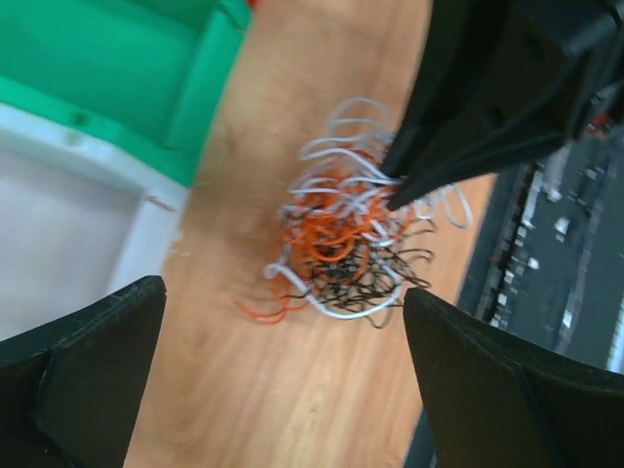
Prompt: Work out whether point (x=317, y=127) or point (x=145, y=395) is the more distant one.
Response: Point (x=317, y=127)

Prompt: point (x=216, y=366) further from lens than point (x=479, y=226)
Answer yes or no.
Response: No

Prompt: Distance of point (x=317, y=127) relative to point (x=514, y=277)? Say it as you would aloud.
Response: Two hundred one millimetres

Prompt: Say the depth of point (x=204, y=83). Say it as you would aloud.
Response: Two hundred forty-four millimetres

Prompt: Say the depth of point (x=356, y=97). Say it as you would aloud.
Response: Three hundred eighteen millimetres

